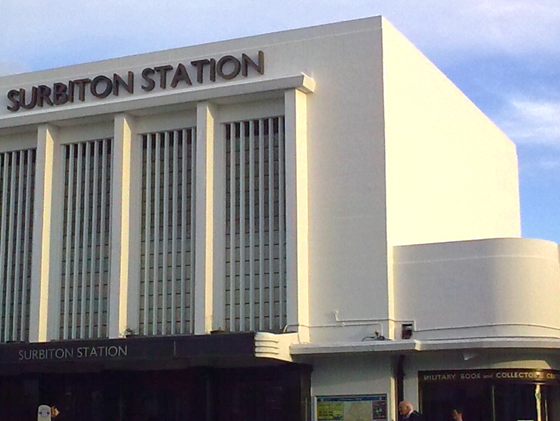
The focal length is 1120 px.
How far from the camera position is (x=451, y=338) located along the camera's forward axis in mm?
23442

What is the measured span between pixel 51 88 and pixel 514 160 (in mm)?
14304

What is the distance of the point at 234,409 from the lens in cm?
2464

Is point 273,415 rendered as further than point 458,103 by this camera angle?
No

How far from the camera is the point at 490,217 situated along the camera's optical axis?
3090 cm

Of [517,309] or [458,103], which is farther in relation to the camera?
[458,103]

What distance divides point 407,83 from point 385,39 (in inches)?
61.7

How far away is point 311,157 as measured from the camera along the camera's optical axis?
82.9 ft

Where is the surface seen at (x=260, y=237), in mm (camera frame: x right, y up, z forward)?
(-442, -596, 25163)

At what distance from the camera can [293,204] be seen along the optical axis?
970 inches

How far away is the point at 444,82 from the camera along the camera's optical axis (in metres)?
28.7

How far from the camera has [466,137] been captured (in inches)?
1179

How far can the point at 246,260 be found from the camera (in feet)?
82.7

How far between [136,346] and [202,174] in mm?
4455

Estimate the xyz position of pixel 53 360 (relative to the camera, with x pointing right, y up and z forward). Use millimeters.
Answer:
(-4900, -3249, 24063)

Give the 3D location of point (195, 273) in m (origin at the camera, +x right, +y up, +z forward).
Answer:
(-1.91, -1.42, 25.34)

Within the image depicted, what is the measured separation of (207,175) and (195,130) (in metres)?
1.25

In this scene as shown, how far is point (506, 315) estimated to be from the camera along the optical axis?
23.1 m

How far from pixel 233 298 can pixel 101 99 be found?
6.01m

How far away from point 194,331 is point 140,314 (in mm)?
1698

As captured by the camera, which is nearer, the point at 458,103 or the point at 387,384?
the point at 387,384
